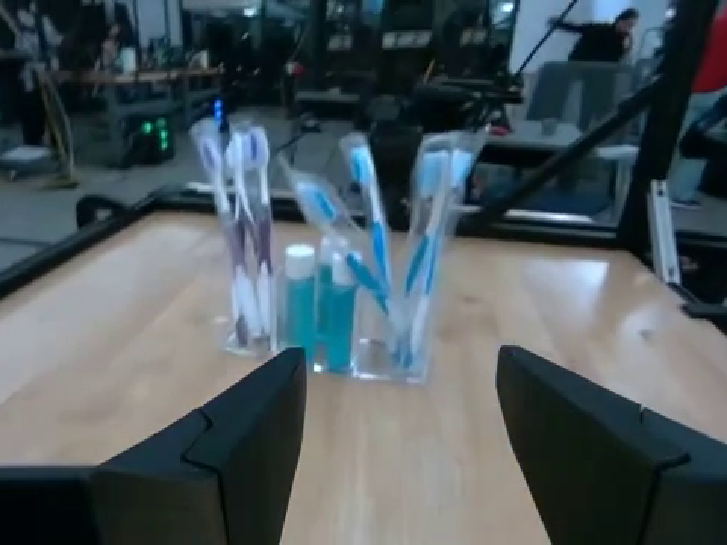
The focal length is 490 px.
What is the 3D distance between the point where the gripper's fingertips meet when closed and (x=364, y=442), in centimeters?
23.6

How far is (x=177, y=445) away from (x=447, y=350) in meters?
0.391

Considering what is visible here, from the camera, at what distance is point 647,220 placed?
26.98 inches

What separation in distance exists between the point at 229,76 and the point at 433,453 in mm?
5224

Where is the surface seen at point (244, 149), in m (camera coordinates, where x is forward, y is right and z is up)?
(0.412, -0.100, 0.104)

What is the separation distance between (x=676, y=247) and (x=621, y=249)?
0.072 metres

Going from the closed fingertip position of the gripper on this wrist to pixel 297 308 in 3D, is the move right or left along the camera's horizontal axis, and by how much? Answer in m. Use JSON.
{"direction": "left", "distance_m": 0.059}

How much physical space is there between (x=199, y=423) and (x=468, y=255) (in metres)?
0.610

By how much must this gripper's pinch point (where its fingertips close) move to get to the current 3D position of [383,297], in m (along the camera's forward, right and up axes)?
(0.265, 0.007, 0.001)

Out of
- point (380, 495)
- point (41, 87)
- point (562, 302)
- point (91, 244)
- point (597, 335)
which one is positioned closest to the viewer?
point (380, 495)

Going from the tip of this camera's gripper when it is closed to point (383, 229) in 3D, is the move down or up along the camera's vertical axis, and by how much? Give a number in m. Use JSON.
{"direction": "up", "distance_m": 0.055}

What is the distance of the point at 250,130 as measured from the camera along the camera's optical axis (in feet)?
1.349

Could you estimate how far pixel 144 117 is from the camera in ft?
14.941

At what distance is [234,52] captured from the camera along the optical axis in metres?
4.814

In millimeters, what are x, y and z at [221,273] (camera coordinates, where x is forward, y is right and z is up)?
(556, -162, -1)

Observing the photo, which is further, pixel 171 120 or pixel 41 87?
pixel 171 120

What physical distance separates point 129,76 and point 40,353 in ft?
16.396

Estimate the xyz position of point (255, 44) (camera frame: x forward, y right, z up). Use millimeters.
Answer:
(4774, -1063, 2228)

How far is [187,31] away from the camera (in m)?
4.764

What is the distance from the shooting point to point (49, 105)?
13.795ft

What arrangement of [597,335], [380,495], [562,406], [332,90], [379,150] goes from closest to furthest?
[562,406] < [380,495] < [597,335] < [379,150] < [332,90]

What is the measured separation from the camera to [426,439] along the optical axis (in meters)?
0.333

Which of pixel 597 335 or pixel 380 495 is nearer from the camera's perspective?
pixel 380 495

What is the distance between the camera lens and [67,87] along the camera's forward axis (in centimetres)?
430.1

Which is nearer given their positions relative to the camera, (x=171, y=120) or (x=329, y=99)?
(x=329, y=99)

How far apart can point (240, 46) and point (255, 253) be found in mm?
5033

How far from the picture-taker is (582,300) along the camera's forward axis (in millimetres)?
548
